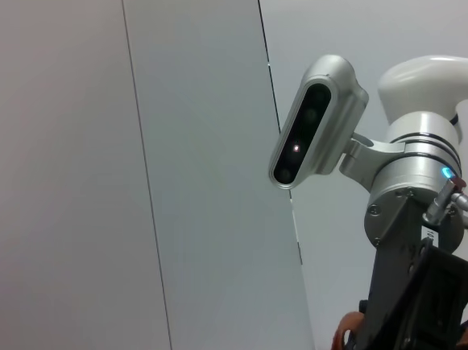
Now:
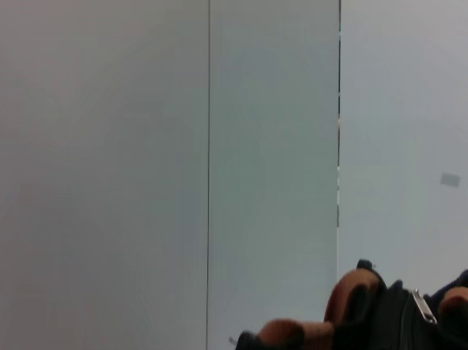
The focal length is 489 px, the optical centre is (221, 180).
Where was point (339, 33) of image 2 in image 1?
[267, 77]
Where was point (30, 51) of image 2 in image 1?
out of view
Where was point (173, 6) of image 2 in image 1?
[91, 81]
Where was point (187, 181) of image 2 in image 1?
[134, 254]
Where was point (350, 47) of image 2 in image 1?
[280, 88]
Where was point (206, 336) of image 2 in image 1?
out of view
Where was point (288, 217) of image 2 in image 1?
[249, 267]
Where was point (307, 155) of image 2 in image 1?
[257, 201]
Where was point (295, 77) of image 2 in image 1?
[231, 127]
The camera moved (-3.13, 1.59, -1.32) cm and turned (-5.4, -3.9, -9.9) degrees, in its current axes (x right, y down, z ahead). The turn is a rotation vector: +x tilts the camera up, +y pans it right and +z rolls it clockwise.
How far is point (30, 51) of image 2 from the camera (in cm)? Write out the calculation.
Match in image 1: out of view, so can't triangulate
Depth by eye: about 45.4 cm
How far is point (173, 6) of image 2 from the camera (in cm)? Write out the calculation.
Match in image 1: (91, 81)
Lens distortion: small
Without the rotation = (91, 81) rotated by (5.4, 3.9, 9.9) degrees = (146, 15)
Disparity in x = 146 - 173 = -27 px
Pixels from centre = 146 - 221 = -75 px
Depth = (focal length * move right - pixels from centre * move ahead) / disparity = (489 * (-3.13) - (-75) * (-1.32)) / (-27) = (-1530.57 - 99) / (-27) = -1629.57 / (-27) = 60.4 cm
